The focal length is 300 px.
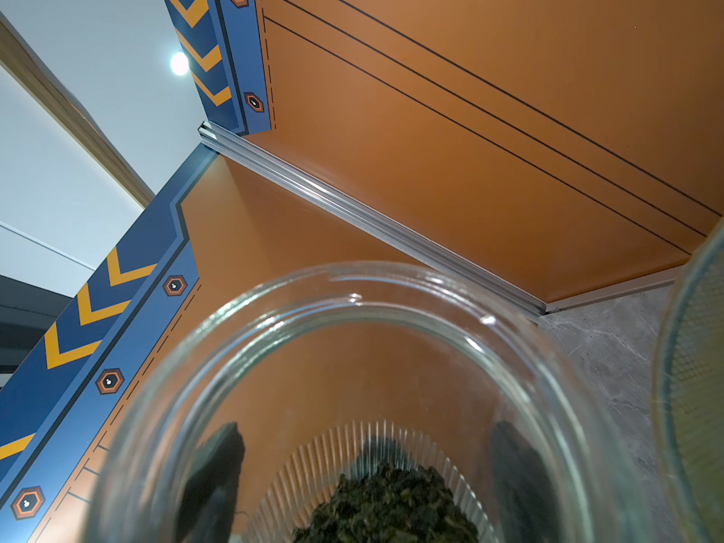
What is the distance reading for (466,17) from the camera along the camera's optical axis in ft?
1.115

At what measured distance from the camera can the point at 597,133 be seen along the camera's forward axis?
381 mm

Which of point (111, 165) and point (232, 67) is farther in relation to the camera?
point (111, 165)

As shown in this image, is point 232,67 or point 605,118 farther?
point 232,67

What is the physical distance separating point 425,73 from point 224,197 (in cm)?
53.2

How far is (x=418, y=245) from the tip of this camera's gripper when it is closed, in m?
0.691

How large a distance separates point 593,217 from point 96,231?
257.7cm

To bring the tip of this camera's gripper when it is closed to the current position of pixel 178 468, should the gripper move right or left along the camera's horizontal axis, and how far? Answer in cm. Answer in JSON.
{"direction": "left", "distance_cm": 4.2}

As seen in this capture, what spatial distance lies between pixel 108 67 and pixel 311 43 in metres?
1.703

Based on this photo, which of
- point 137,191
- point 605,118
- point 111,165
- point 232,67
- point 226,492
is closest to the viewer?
point 226,492

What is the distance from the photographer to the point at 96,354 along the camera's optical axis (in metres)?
0.597

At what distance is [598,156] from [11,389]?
1.022 meters

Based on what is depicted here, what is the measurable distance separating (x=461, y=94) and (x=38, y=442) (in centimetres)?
87.8

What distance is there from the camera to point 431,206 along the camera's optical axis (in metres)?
0.646

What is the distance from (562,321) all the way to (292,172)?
0.700 meters

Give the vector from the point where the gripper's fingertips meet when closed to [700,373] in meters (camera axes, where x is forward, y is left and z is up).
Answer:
(0.063, -0.177, -0.002)

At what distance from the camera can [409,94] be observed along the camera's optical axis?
0.449 metres

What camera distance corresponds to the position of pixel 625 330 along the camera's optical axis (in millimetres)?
511

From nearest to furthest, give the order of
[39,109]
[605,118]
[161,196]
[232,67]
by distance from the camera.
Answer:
[605,118]
[232,67]
[161,196]
[39,109]

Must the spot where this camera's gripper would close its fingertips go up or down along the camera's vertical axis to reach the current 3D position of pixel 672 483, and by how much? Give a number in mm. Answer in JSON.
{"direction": "down", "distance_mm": 42}

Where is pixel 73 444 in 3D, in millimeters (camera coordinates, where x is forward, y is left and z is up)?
(554, 512, -286)

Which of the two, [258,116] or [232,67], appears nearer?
[232,67]

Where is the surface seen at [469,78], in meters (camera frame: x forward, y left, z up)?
(0.394, -0.142, 0.238)

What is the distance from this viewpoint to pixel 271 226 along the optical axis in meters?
0.732

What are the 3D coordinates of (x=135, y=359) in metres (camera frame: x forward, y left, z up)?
(0.606, 0.443, -0.160)

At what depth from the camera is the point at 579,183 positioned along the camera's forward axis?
1.475 feet

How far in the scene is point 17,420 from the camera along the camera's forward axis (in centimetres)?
54.8
